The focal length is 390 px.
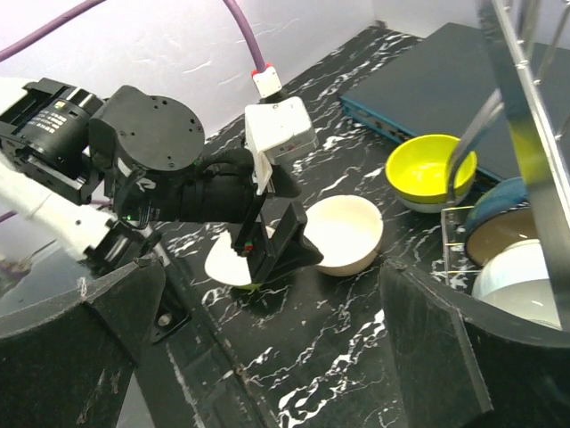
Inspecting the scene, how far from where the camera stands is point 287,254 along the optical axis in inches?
14.25

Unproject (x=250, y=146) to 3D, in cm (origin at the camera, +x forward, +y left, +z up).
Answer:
(32.2, 2.8, 5.6)

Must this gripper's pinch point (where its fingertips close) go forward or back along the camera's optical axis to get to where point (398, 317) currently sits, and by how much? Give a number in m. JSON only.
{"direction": "back", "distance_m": 0.026}

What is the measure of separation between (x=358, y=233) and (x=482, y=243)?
174 millimetres

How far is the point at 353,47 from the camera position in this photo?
92.7 cm

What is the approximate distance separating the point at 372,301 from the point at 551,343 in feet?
1.47

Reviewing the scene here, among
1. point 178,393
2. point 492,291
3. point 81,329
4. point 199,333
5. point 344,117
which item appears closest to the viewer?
point 81,329

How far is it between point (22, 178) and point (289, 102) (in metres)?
0.36

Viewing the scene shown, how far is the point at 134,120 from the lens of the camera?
0.827 ft

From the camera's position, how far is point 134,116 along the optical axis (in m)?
0.25

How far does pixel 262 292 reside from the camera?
56.3cm

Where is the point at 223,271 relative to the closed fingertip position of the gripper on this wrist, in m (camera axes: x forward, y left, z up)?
(0.410, 0.082, -0.064)

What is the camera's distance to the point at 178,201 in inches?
12.40

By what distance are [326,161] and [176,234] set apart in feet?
0.99

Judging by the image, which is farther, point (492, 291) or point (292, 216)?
point (492, 291)

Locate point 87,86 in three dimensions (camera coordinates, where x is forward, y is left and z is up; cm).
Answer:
(68.9, 35.2, 22.8)

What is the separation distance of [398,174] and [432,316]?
48.1cm

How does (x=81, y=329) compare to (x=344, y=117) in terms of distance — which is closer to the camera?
(x=81, y=329)

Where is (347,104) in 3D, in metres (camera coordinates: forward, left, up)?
(0.735, -0.119, 0.207)

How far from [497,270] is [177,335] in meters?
0.43

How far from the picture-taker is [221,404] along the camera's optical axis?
47.7 cm

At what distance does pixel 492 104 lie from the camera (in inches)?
14.00

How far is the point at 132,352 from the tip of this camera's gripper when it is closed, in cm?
5.6

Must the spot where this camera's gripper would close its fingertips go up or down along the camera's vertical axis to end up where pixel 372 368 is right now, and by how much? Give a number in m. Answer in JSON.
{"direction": "down", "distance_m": 0.160}

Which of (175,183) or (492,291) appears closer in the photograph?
(175,183)

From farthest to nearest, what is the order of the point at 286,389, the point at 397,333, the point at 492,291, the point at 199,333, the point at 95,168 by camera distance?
the point at 199,333 → the point at 286,389 → the point at 492,291 → the point at 95,168 → the point at 397,333

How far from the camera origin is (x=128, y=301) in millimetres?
116
